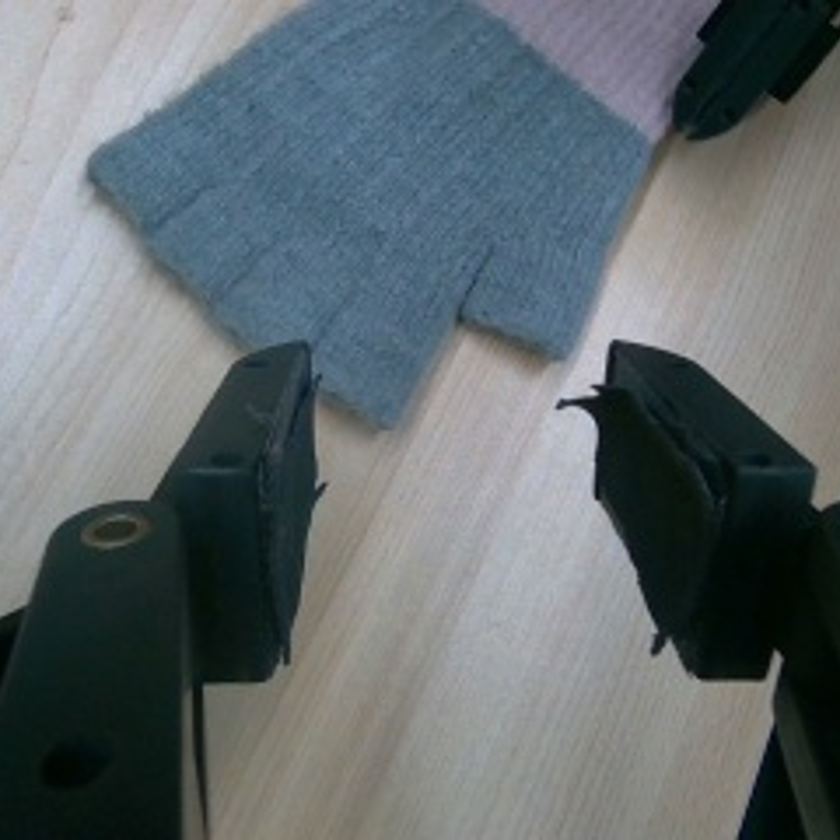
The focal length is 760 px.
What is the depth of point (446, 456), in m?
0.182
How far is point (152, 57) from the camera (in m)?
0.188
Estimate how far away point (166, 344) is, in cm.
17.5
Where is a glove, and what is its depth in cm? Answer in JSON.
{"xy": [376, 187], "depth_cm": 19.2}
